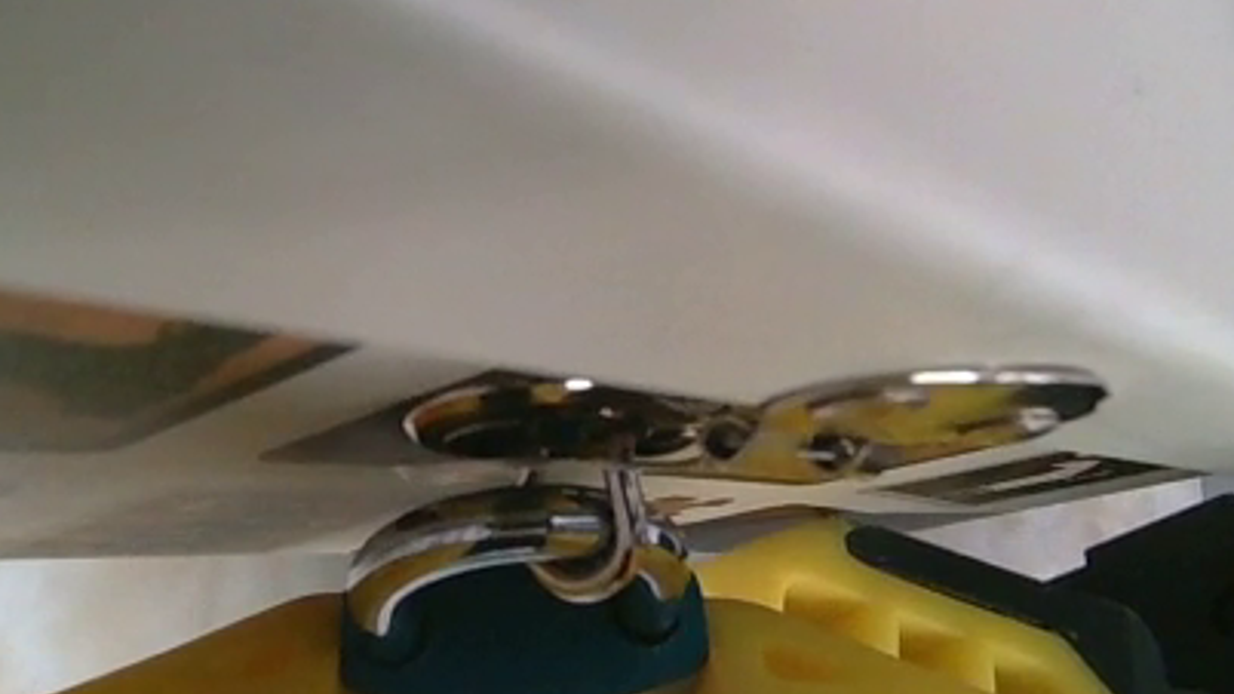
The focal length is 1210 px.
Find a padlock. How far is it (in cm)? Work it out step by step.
Position in the image: (517, 643)
Endpoints: (342, 666), (705, 605)
Apparent size = √((705 - 342)² + (666 - 605)²) = 368 px
Actual size ≈ 2.5 cm
Depth = focal length × actual size / apparent size = 1210 × 2.5 / 368 = 8.2 cm
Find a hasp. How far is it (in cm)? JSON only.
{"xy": [784, 409], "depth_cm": 7.8}
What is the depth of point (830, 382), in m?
0.07
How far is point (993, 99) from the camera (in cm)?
6.1
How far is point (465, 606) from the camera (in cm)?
8.0
